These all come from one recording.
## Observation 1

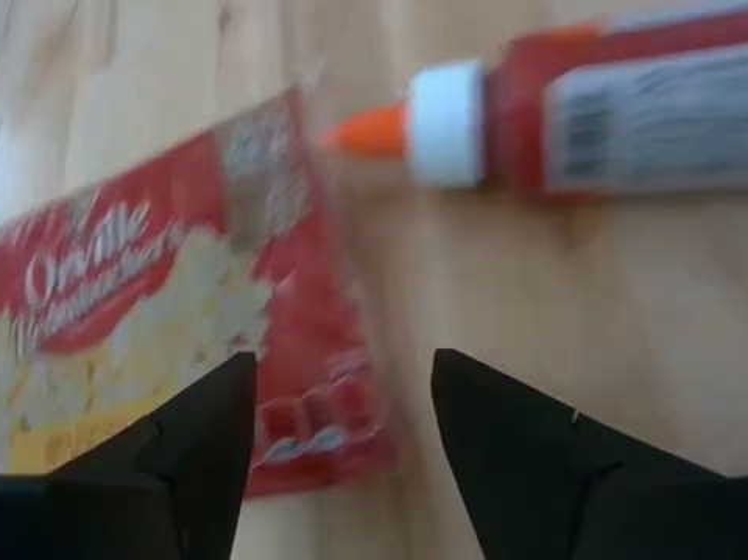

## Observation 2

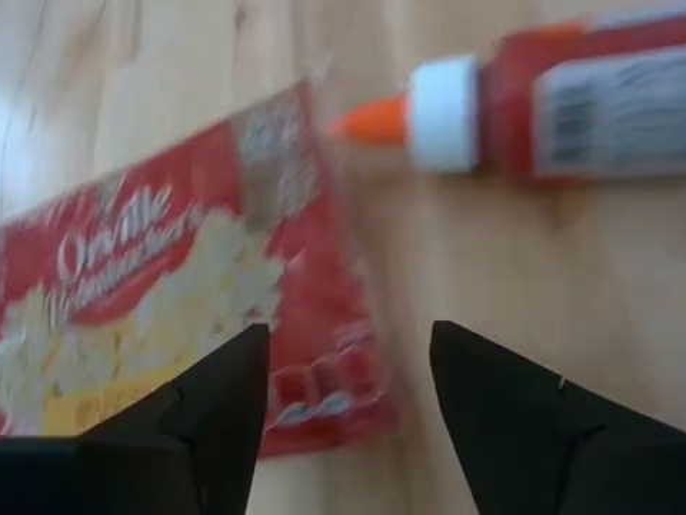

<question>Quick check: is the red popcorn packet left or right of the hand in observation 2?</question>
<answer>left</answer>
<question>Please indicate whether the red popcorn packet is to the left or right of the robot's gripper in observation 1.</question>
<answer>left</answer>
